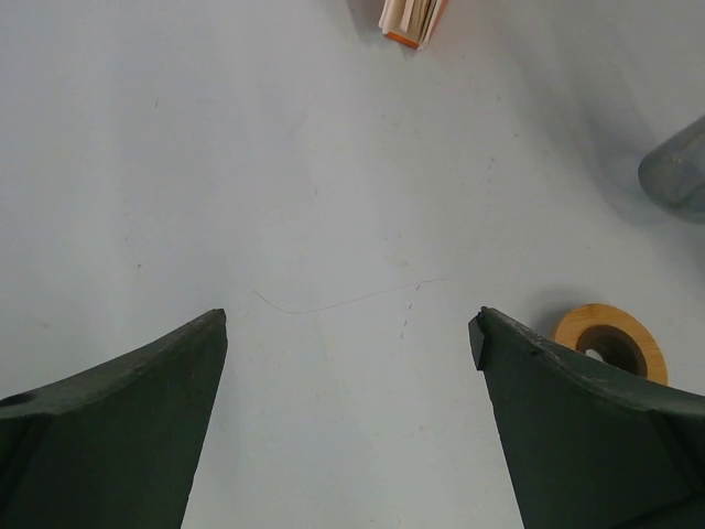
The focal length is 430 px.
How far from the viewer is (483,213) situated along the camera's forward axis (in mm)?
413

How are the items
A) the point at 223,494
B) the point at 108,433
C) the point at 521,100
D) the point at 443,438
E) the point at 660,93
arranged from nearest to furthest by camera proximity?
the point at 108,433 < the point at 223,494 < the point at 443,438 < the point at 521,100 < the point at 660,93

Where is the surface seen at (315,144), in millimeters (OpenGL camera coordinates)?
(-39, 118, -414)

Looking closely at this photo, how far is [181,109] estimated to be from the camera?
40.7cm

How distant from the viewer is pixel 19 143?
369 millimetres

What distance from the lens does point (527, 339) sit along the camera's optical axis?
11.2 cm

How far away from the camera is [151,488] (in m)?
0.095

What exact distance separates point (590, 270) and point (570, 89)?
232 millimetres

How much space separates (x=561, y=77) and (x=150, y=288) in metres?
0.500

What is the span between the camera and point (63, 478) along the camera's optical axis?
67mm

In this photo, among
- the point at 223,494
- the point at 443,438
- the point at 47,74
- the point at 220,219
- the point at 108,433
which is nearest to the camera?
the point at 108,433

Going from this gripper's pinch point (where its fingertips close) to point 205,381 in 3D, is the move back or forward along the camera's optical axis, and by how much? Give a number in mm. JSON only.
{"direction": "back", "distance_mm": 21}

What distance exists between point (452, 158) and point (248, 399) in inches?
11.66

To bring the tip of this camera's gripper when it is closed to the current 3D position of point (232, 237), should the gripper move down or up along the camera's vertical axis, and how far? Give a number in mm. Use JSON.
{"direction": "up", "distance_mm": 43}

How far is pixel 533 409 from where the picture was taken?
10.4 cm

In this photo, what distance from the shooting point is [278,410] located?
31.8 cm

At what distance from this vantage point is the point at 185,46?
0.438 meters

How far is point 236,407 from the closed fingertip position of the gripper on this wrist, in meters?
0.204

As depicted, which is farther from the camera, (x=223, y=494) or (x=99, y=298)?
(x=99, y=298)

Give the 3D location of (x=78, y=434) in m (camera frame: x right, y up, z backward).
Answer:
(-0.046, -0.028, -0.071)

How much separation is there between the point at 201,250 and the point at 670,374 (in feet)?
1.384

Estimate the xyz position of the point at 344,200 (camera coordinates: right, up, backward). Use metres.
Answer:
(-0.011, 0.062, -0.395)

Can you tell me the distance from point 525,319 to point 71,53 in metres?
0.497

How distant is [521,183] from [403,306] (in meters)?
0.187

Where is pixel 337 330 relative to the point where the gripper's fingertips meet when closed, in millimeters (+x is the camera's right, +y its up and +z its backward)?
(-13, -32, -198)

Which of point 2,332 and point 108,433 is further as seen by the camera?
point 2,332

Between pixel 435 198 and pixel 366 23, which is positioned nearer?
pixel 435 198
